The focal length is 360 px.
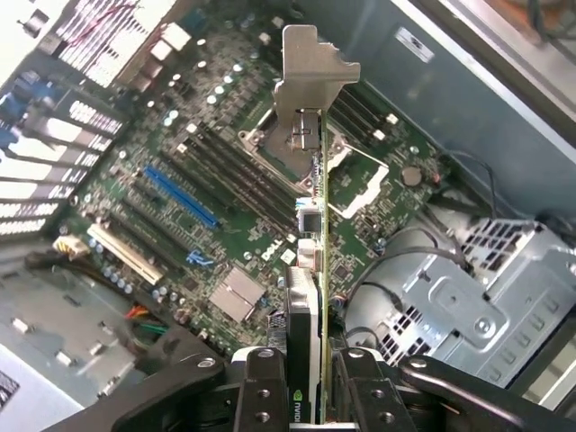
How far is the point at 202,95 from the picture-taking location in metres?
0.359

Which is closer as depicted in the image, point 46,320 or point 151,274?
point 46,320

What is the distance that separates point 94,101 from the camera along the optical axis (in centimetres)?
28.5

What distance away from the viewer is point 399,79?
1.017 feet

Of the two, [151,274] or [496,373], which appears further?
[151,274]

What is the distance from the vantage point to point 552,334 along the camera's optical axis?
30.0 centimetres

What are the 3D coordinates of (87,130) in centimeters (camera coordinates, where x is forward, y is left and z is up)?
(30.5, 17.3, 7.8)

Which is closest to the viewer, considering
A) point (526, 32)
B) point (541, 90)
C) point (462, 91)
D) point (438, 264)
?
point (541, 90)

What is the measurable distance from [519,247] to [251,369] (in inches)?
11.30

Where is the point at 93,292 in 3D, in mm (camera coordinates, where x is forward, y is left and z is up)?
(342, 189, -70)

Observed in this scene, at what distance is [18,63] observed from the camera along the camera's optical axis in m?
0.210

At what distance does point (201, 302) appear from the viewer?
36.9 centimetres

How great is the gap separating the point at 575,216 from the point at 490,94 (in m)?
0.146

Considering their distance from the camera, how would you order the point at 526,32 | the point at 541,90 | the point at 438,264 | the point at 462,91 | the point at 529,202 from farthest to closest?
1. the point at 526,32
2. the point at 529,202
3. the point at 438,264
4. the point at 462,91
5. the point at 541,90

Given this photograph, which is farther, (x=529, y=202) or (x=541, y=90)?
(x=529, y=202)

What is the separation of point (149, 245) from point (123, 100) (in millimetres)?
145

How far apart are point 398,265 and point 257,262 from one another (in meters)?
0.150

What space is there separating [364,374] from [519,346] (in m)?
0.276

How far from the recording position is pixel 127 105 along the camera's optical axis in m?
0.350

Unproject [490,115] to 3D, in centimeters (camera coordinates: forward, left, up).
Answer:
(25.1, -14.5, 7.5)

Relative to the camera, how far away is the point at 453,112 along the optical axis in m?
0.290

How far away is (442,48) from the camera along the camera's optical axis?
8.77 inches

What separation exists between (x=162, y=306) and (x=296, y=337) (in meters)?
0.275
